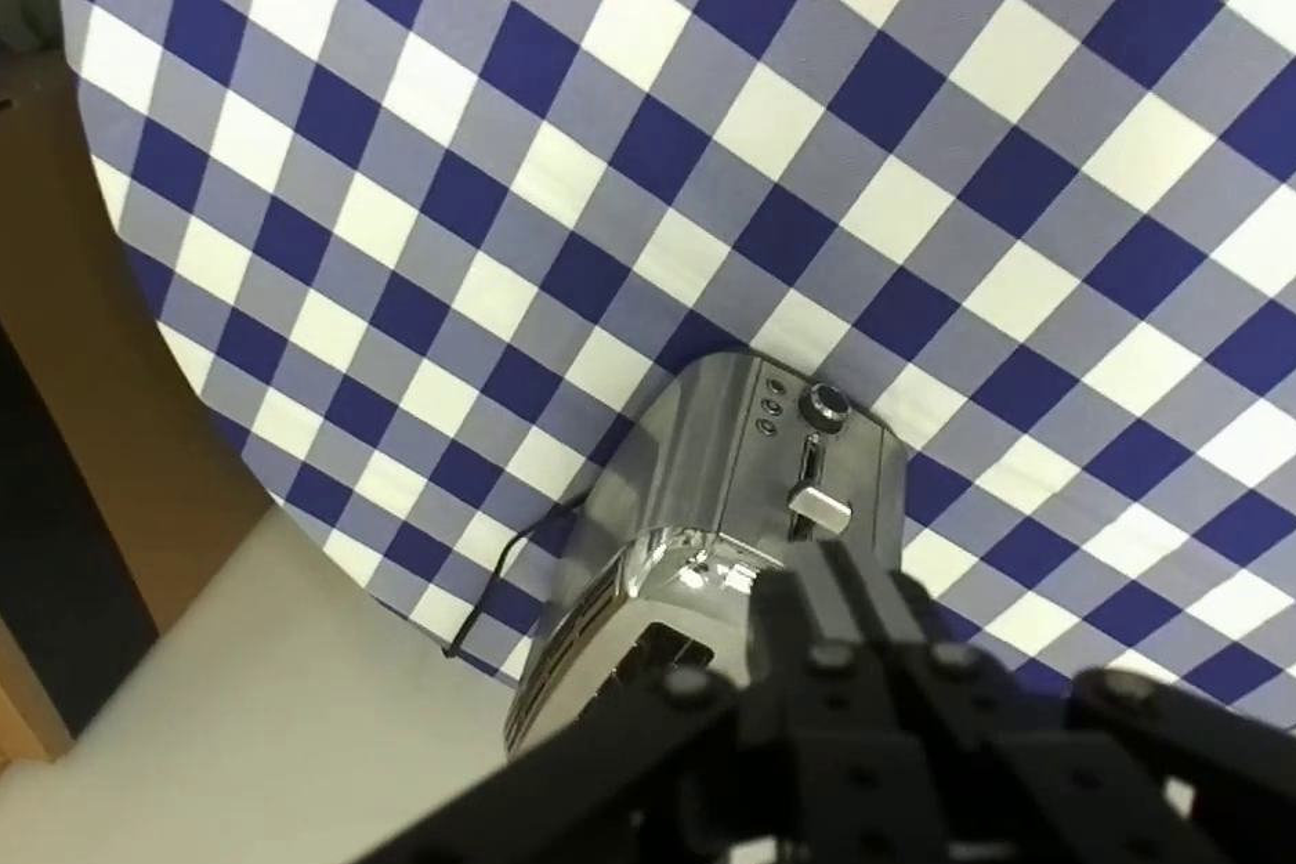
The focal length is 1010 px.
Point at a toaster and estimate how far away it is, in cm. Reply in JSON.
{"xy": [753, 467], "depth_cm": 50.9}
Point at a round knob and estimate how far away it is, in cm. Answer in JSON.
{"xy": [821, 402], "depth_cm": 54.5}
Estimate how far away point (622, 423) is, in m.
0.641
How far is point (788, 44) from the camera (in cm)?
49.6
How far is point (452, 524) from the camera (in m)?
0.719
